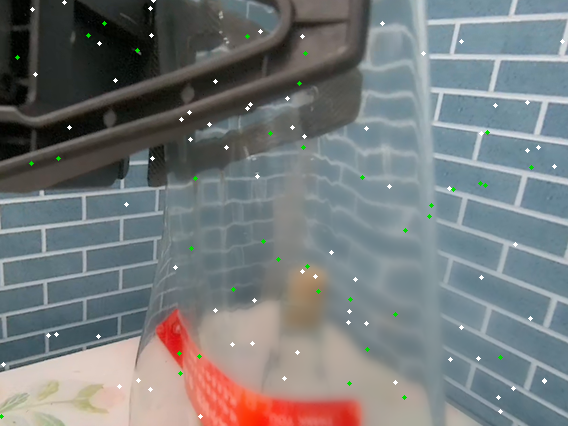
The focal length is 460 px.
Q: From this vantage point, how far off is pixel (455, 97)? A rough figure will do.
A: 71 cm
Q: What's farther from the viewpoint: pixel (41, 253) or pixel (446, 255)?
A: pixel (446, 255)
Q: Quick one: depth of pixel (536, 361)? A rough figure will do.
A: 67 cm
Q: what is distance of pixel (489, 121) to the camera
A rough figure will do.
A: 68 cm
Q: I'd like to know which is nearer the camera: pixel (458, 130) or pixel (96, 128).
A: pixel (96, 128)
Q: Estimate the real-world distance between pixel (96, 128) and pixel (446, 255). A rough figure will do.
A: 71 cm
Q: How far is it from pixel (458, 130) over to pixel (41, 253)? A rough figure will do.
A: 62 cm
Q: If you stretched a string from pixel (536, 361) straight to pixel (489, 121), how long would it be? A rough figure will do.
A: 29 cm
